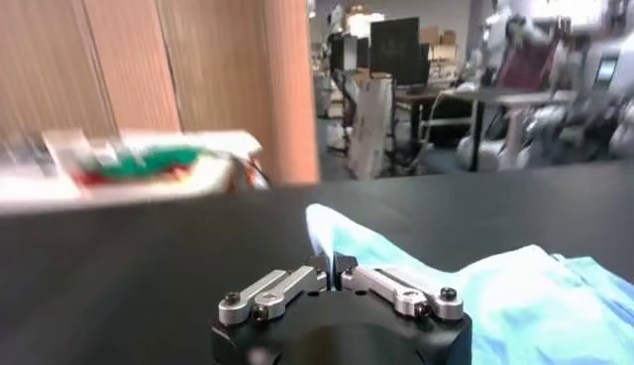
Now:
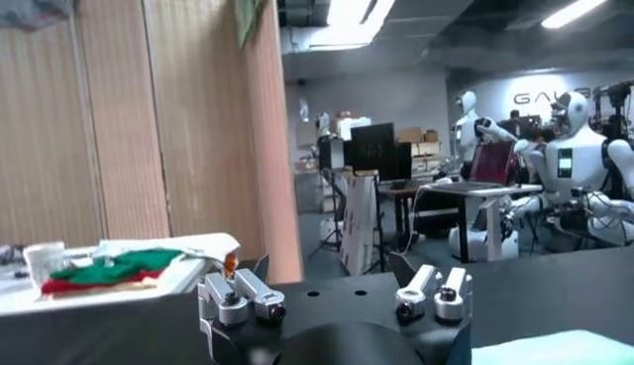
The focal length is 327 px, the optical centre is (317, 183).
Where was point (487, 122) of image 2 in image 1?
[522, 21]
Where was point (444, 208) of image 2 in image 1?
[458, 117]
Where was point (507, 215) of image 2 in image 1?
[528, 125]
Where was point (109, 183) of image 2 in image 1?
[111, 76]
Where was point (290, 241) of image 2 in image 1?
[307, 143]
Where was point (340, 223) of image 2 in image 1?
[348, 129]
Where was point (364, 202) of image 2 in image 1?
[378, 108]
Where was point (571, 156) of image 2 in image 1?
[616, 61]
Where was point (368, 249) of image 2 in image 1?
[378, 155]
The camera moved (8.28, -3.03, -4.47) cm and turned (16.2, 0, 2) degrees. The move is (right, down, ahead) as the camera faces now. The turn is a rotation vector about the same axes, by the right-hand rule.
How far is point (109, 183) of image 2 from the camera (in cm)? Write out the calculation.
Match in image 1: (111, 76)
Lens distortion: small
Without the rotation = (111, 76) rotated by (-16.2, 0, -2) degrees = (119, 179)
Parallax in x = 119 - 109 = 10 px
Pixels from centre = 119 - 317 = -198 px
Depth = (focal length * move right - pixels from centre * move ahead) / parallax = (327 * 8.28 - (-198) * (-4.47)) / 10 = (2707.56 - 885.06) / 10 = 1822.5 / 10 = 182.2 cm
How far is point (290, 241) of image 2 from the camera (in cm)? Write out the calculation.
Match in image 1: (307, 143)
Lens distortion: small
Without the rotation = (307, 143) rotated by (-16.2, 0, -2) degrees = (307, 236)
Parallax in x = 307 - 290 = 17 px
Pixels from centre = 307 - 317 = -10 px
Depth = (focal length * move right - pixels from centre * move ahead) / parallax = (327 * 8.28 - (-10) * (-4.47)) / 17 = (2707.56 - 44.7) / 17 = 2662.86 / 17 = 156.6 cm
